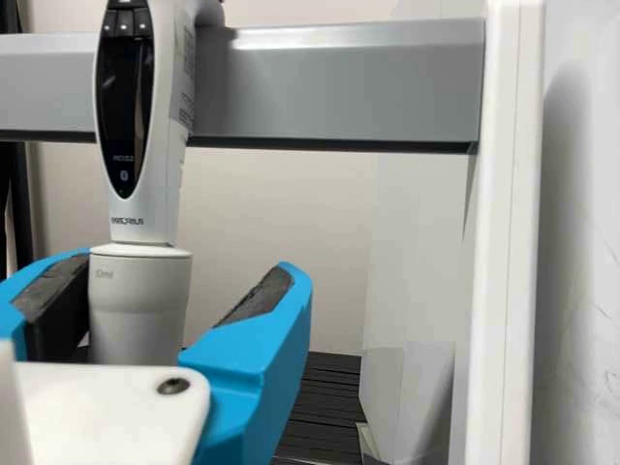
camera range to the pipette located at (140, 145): 140 millimeters
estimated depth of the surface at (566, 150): 178 millimeters
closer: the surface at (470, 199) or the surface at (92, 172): the surface at (470, 199)
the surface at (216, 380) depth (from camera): 73 millimeters
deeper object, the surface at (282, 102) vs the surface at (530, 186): the surface at (282, 102)
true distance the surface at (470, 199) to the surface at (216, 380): 129 millimeters
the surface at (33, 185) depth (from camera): 949 millimeters
